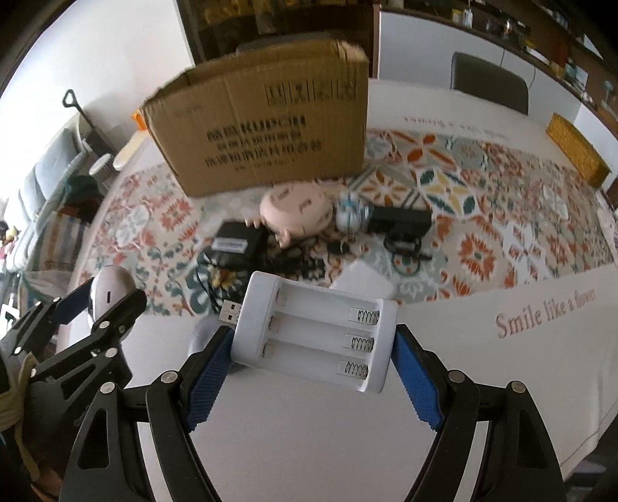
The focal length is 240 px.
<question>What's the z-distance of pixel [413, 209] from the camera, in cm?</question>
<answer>Around 21.7 centimetres.</answer>
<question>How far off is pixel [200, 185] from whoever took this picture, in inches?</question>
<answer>Somewhere near 10.5 inches.</answer>
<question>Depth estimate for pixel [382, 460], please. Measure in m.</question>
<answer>Estimated at 0.140 metres.</answer>
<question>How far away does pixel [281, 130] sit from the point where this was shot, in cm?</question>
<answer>I'd say 20.9 centimetres.</answer>
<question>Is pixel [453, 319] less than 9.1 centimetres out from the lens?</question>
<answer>nope</answer>
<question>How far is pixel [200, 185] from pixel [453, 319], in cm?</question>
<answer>Approximately 32.0 centimetres.</answer>
